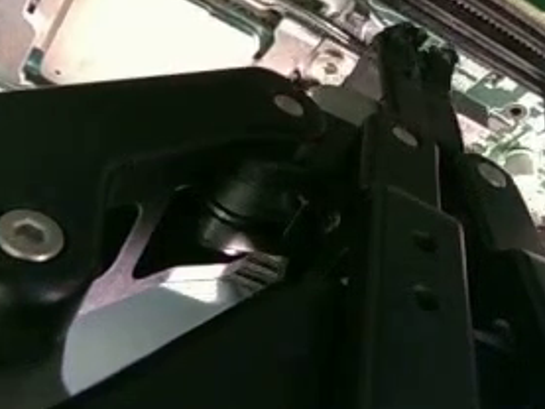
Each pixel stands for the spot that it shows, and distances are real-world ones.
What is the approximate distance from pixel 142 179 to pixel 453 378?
0.142 ft

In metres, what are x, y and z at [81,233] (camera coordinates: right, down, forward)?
(-0.019, 0.003, 0.080)

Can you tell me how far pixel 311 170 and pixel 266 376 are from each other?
4.1 centimetres

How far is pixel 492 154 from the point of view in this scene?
191 millimetres

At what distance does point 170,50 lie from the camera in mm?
168

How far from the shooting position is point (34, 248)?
7.6 centimetres

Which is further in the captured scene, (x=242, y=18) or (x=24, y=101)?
(x=242, y=18)

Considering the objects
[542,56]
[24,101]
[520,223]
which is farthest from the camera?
[542,56]

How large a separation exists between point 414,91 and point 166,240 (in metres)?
0.055

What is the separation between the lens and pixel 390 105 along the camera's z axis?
13.3 cm

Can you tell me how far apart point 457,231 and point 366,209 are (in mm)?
12

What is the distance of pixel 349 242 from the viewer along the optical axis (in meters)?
0.096

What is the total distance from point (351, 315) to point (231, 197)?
0.114ft

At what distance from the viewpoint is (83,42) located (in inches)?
6.70

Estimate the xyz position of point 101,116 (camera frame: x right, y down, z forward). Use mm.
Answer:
(-21, -11, 96)

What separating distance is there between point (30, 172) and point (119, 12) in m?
0.086

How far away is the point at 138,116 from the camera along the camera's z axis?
0.326 ft

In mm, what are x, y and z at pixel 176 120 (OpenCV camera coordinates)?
(-12, -11, 101)

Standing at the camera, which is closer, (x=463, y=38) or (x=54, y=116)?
(x=54, y=116)

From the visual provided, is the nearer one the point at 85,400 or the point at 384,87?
the point at 85,400

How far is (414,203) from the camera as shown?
9.9 cm

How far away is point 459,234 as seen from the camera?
0.097 metres

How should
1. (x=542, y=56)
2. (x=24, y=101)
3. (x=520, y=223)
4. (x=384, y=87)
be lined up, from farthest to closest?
(x=542, y=56) → (x=384, y=87) → (x=520, y=223) → (x=24, y=101)
